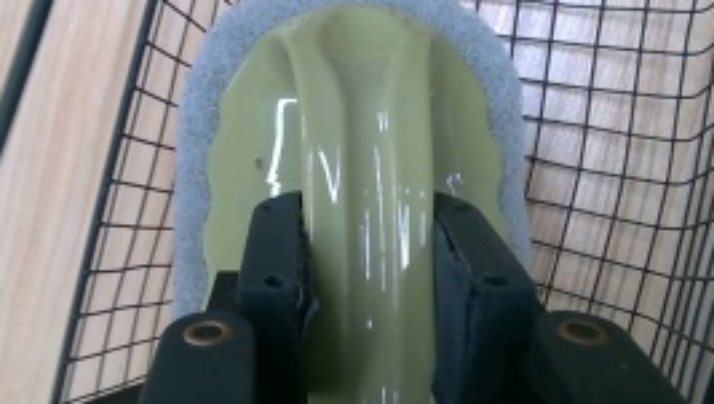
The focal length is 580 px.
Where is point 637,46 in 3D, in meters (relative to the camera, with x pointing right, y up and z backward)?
(0.086, 0.048, -0.187)

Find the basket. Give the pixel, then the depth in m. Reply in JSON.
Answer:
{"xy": [669, 89], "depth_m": 0.184}

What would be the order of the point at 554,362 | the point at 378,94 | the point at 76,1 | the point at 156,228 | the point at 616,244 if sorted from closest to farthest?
the point at 554,362, the point at 378,94, the point at 616,244, the point at 156,228, the point at 76,1

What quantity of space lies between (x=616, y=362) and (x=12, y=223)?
27.7 cm

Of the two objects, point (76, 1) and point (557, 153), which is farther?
point (76, 1)

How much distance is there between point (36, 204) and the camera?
260mm

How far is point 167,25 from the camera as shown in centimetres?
24.4

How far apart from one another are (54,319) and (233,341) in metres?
0.22

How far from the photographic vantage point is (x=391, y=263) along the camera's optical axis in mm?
88

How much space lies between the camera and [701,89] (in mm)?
182

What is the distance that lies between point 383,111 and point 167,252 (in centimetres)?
16.8

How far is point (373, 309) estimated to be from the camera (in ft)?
0.29

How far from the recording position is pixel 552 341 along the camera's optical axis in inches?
2.85

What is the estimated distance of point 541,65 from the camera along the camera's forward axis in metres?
0.20

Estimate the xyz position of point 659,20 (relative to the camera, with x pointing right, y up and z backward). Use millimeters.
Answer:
(91, 55, -186)

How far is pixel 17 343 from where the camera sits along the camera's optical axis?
25.8 centimetres

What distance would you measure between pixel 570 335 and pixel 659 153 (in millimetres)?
130
